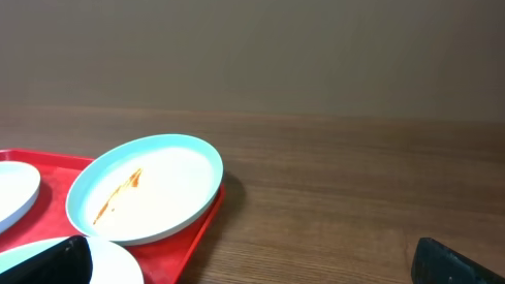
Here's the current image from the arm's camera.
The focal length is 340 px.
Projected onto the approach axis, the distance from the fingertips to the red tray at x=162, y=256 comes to 17.2 cm.
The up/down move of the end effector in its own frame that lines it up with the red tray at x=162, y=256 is 17.6 cm down.
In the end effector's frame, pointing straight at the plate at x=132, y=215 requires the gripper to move down.
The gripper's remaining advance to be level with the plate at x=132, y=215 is 22.9 cm.
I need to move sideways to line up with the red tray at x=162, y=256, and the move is 8.8 cm to the left.
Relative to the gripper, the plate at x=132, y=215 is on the left.
